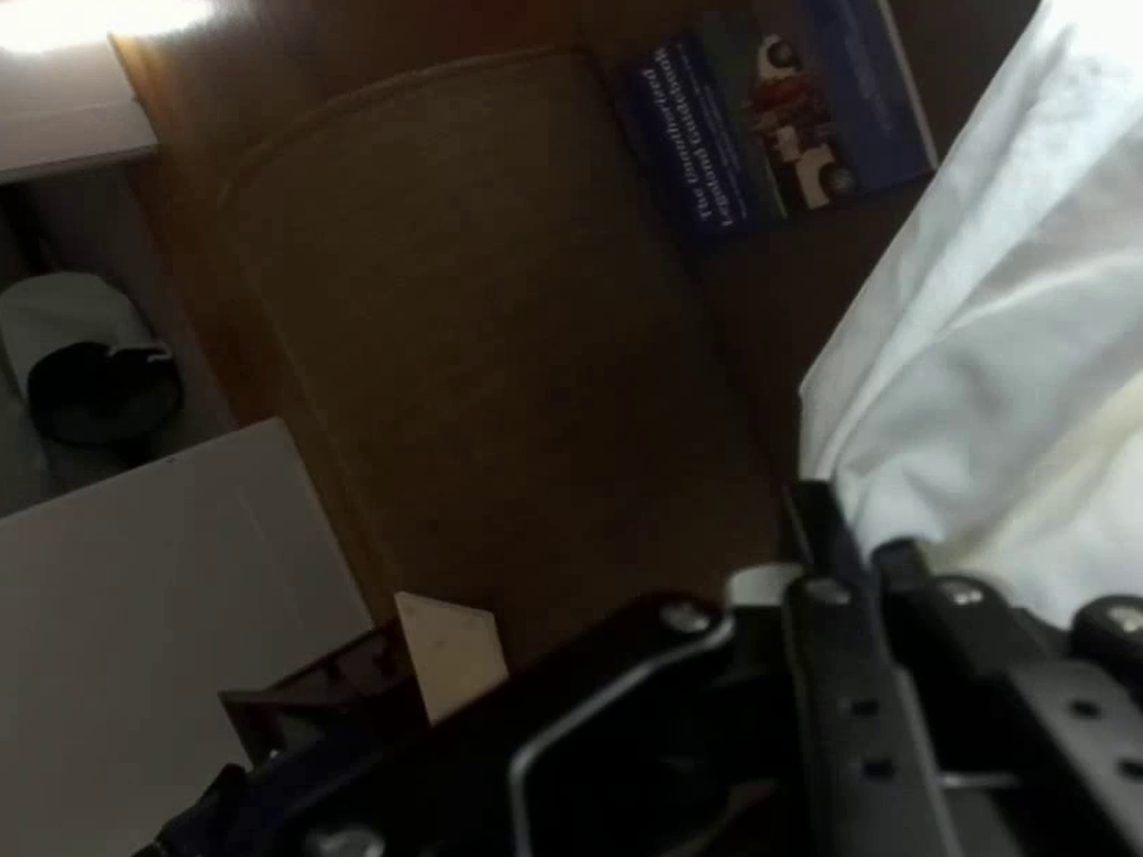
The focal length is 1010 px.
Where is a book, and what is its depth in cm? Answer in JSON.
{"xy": [769, 101], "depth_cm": 72.9}
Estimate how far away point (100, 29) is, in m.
2.62
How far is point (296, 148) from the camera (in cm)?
76.6
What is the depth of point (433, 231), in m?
0.77
